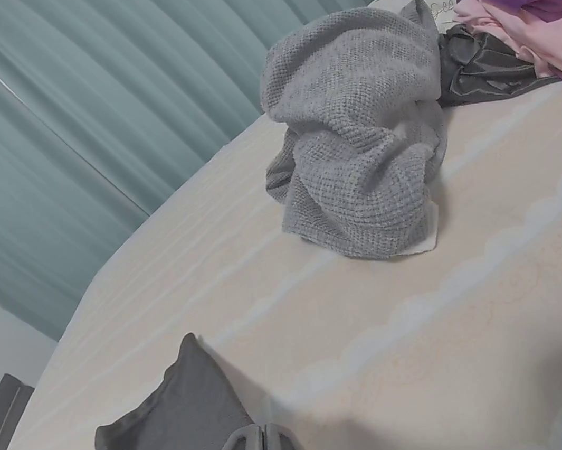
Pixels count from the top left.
What's the range from the camera to the surface at (x=31, y=294)?
1. 258.1 centimetres
2. 96.3 centimetres
3. 157.7 centimetres
3
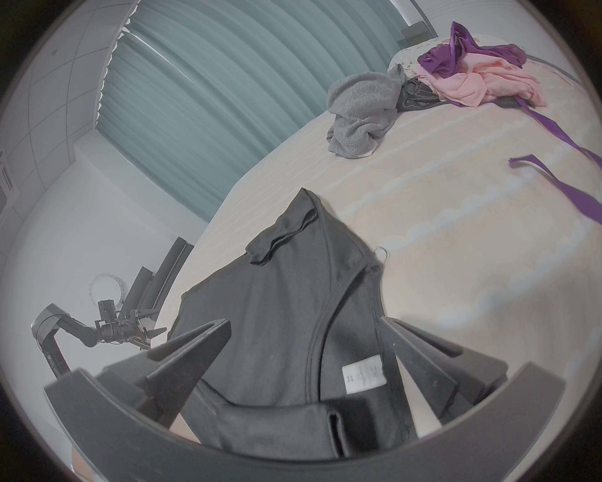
What's the range from the camera to the surface at (x=409, y=313)?
1. 9.9 centimetres
2. 14.1 centimetres
1
